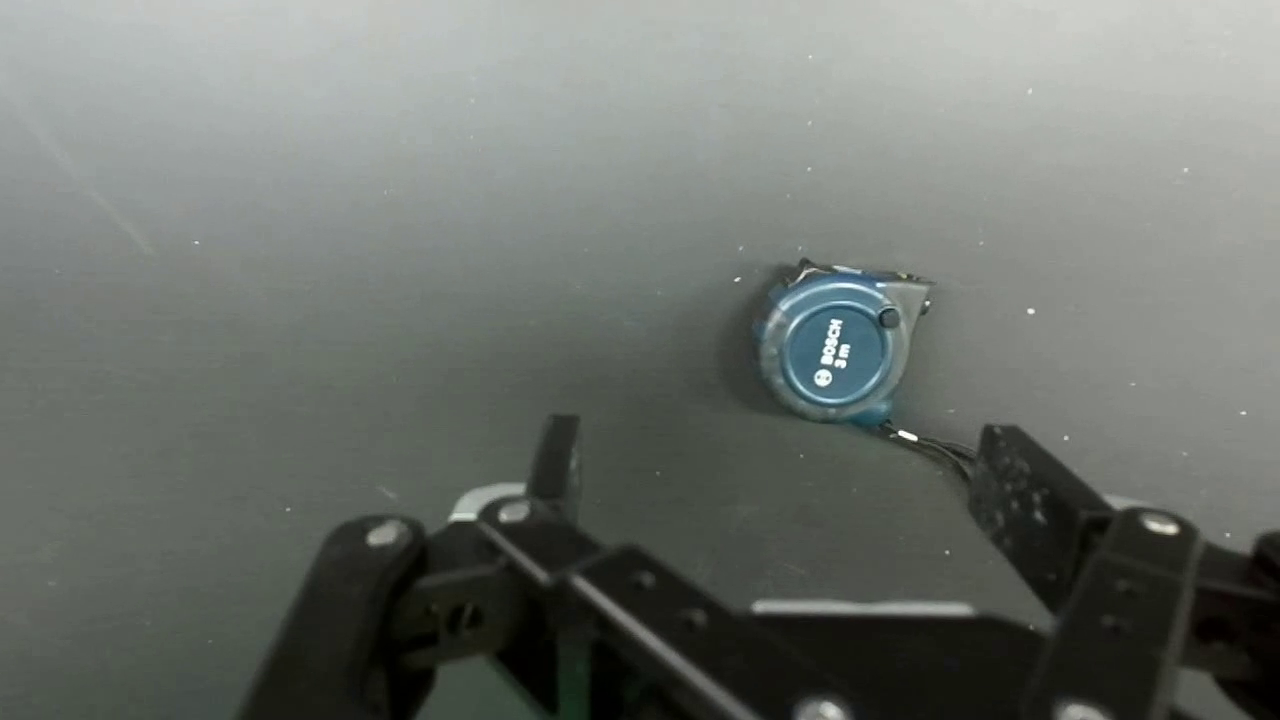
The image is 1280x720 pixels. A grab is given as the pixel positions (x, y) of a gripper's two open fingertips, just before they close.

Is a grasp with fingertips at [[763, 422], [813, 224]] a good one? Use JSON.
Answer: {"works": true}

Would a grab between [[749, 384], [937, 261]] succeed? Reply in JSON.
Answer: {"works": true}

